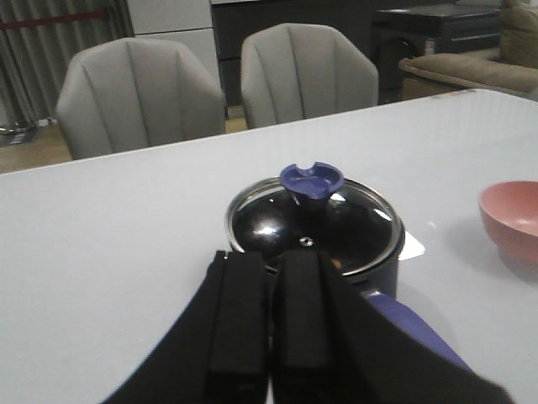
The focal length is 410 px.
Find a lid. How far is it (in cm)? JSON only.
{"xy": [311, 208], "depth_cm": 37.8}
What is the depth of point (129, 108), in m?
1.30
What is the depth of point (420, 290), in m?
0.44
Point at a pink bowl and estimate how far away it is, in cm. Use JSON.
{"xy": [508, 204], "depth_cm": 51.1}
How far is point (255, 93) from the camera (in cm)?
129.1
